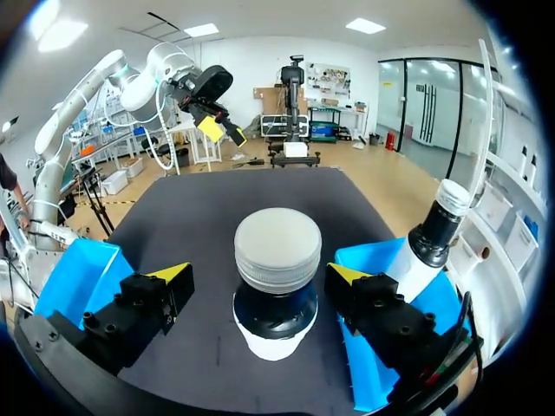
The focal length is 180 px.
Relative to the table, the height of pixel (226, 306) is zero centimetres.
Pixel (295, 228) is twenty centimetres above the table.
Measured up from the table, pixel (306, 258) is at twenty centimetres.
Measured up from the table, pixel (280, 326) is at fourteen centimetres.
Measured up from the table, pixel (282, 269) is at twenty centimetres.
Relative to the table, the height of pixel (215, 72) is thirty-one centimetres.
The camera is twenty-five centimetres above the table.
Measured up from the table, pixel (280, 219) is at twenty centimetres.
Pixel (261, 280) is nineteen centimetres above the table.
